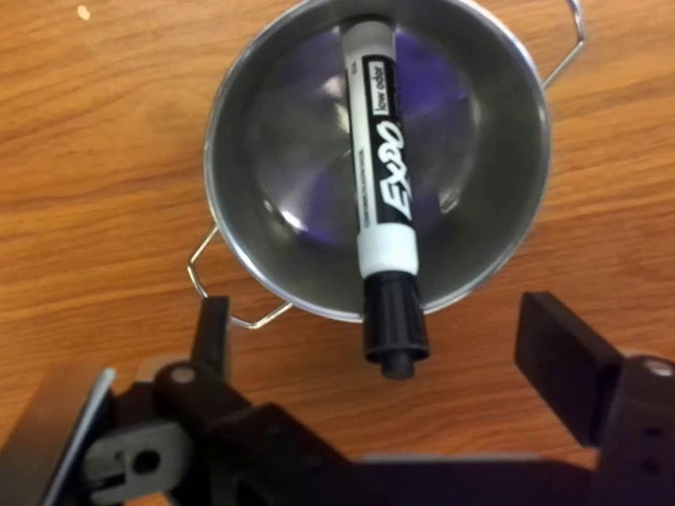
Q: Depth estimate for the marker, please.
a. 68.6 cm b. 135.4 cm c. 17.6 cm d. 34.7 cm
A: c
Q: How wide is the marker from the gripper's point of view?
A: 1.5 cm
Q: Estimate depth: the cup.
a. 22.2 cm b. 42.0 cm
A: a
